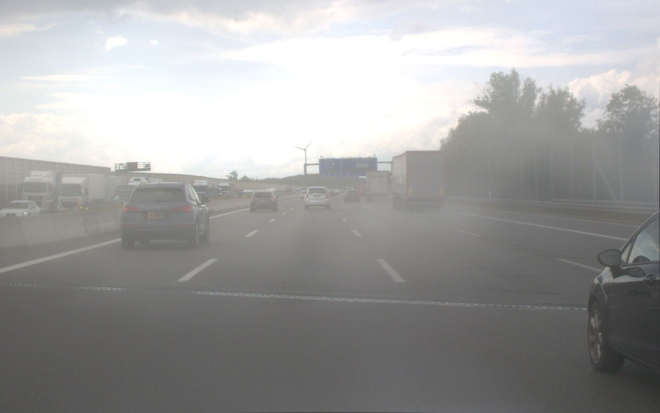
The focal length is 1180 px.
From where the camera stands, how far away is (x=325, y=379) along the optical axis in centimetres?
951

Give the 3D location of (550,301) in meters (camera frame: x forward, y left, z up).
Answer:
(15.88, -3.01, -1.32)

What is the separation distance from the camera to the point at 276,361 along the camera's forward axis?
1040 cm

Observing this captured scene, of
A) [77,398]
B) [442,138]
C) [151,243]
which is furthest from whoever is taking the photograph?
[442,138]

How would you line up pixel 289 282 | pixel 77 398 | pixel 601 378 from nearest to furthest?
pixel 77 398
pixel 601 378
pixel 289 282

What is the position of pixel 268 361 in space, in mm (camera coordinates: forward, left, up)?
(10485, 530, -1406)

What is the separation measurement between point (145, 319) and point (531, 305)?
5.10 meters

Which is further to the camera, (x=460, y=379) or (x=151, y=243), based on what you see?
(x=151, y=243)

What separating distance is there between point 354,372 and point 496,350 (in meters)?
2.00

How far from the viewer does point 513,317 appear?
13955 mm

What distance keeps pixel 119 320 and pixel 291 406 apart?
19.0 feet

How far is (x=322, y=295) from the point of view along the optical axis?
16824mm

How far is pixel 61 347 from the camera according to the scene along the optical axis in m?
11.3

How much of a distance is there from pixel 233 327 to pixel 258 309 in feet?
6.41

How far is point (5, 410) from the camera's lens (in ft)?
27.1

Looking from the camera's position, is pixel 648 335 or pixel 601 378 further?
pixel 601 378

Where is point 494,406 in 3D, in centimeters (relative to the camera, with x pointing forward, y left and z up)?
(826, -117, -142)

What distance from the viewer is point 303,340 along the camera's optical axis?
11849 millimetres

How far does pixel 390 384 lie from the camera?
30.0 feet

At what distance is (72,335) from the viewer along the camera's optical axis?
40.3ft

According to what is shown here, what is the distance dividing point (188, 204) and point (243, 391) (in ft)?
59.8

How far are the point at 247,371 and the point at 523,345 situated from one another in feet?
9.91
